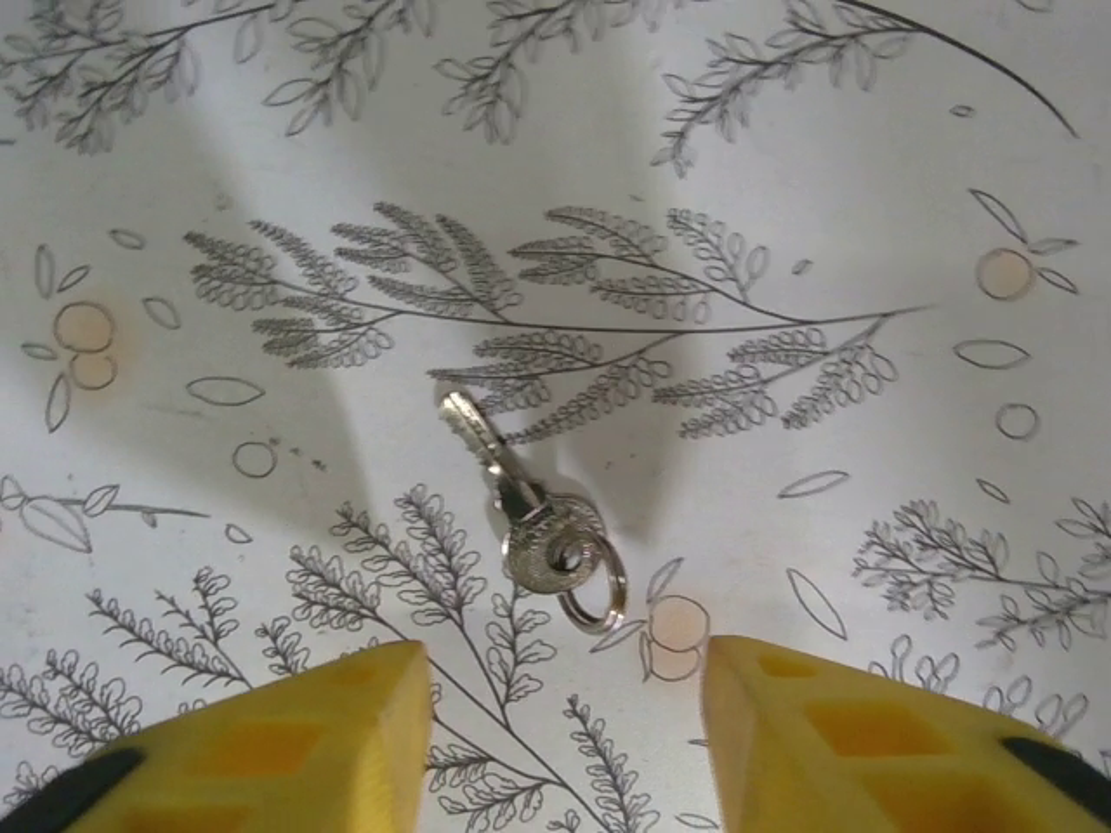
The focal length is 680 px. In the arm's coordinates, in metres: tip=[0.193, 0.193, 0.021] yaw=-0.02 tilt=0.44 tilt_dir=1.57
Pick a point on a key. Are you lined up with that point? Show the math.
Key: pixel (528, 512)
Going straight down, the gripper lands at: (568, 649)
Error right in the picture ≈ -0.005 m
Error up in the picture ≈ 0.022 m
Picture right, in the arm's axes = (cos(yaw), sin(yaw)) = (cos(-0.02), sin(-0.02)) = (1.000, -0.020)
Picture up, in the arm's axes = (-sin(yaw), cos(yaw)) = (0.020, 1.000)
Move = error right × picture right + error up × picture up = -0.005 × (1.000, -0.020) + 0.022 × (0.020, 1.000) = (-0.005, 0.022) m
Goal = tip + move = (0.193, 0.193) + (-0.005, 0.022) = (0.188, 0.215) m
Distance to move = √((-0.005)² + 0.022²) = 0.023 m
Lined up (within 0.02 m)? 0.023 ≥ 0.02, so no
